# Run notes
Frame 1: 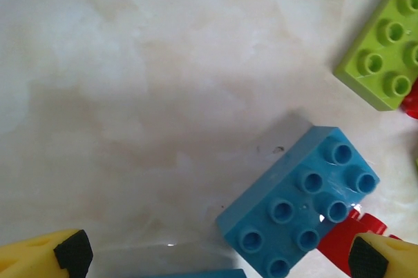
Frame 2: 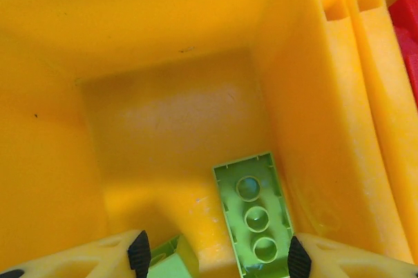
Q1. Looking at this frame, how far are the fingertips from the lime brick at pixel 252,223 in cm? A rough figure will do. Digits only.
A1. 5

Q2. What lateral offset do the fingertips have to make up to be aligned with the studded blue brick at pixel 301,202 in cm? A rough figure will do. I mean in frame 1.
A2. 3 right

